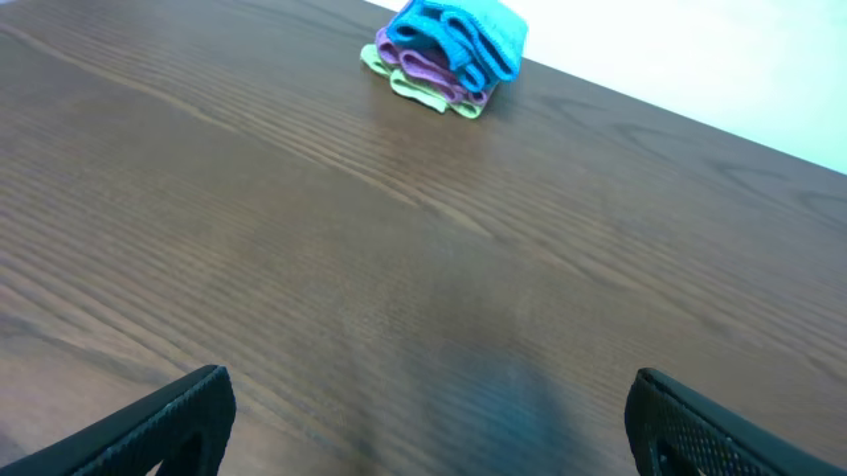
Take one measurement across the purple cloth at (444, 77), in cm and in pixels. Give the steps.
Real size ≈ 12.4 cm
Edges: (377, 35), (486, 103)
Size in pixels = √((486 − 377)² + (103 − 35)²) = 128 px
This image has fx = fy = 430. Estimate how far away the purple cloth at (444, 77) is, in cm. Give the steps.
Depth = focal length × real size / size in pixels = 430 × 12.4 / 128 = 41.7 cm
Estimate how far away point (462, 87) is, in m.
0.406
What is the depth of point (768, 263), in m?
0.370
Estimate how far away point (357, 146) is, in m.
0.368
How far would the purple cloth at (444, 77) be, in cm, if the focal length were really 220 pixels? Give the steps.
Depth = focal length × real size / size in pixels = 220 × 12.4 / 128 = 21.3 cm
